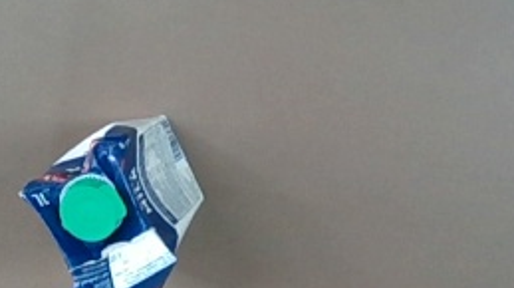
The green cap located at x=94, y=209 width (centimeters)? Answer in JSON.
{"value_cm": 3.3}
